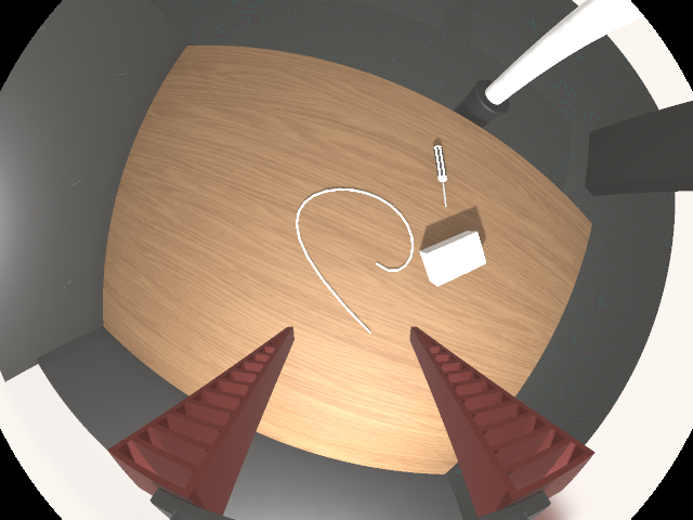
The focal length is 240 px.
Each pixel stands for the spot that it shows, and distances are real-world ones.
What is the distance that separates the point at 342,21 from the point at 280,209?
153.2cm

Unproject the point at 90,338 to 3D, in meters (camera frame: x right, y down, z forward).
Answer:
(-0.760, 0.233, 0.387)

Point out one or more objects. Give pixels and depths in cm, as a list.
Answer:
- box [453, 257]: 37.6 cm
- screwdriver [441, 167]: 38.2 cm

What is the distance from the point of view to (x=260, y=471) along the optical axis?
0.371m

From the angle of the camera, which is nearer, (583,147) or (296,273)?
(296,273)

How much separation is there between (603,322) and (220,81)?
290.9 centimetres

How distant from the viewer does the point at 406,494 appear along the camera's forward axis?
414mm

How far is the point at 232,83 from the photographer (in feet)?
1.240

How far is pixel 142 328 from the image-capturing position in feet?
1.495

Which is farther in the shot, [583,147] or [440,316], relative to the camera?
[583,147]

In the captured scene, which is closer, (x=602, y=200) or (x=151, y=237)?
(x=151, y=237)

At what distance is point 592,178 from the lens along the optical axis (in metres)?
0.991

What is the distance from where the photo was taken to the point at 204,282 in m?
0.434

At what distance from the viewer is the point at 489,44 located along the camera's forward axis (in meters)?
0.964

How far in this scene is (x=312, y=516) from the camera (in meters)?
0.298

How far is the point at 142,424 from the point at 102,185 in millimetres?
576

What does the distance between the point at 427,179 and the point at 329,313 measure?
30.6 centimetres

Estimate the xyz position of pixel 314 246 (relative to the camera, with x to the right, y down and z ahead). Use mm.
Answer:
(-57, -24, 421)
